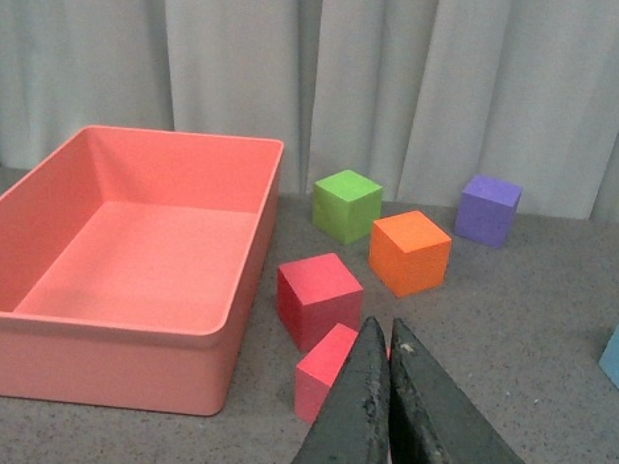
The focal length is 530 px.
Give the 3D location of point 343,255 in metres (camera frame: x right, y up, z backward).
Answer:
(0.040, -0.027, -0.611)

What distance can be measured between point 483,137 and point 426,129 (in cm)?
7.8

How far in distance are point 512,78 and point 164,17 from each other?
43.2 centimetres

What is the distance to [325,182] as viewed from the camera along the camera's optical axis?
25.17 inches

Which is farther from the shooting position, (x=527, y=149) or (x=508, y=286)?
(x=527, y=149)

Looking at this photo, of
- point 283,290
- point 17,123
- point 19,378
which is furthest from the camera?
point 17,123

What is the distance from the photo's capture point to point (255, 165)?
64.5cm

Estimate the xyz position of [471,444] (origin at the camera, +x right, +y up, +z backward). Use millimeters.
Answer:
(21, -28, -67)

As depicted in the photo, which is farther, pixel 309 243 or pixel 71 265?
pixel 309 243

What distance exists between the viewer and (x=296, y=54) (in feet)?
2.13

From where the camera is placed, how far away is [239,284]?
0.40 metres

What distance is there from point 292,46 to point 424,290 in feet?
1.08

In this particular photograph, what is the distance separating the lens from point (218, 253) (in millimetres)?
601

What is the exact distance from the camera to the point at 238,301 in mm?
407

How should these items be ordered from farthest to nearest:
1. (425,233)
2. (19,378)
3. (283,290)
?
(425,233) > (283,290) > (19,378)

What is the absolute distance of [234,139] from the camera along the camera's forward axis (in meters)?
0.63

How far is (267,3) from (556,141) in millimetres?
388

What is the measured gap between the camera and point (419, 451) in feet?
0.24

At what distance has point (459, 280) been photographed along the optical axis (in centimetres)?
57.8

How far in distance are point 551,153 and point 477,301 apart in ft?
0.79

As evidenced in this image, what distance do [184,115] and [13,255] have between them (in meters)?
0.29

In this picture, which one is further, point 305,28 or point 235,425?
point 305,28

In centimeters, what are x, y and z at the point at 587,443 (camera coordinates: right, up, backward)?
(22.0, -16.7, -40.3)
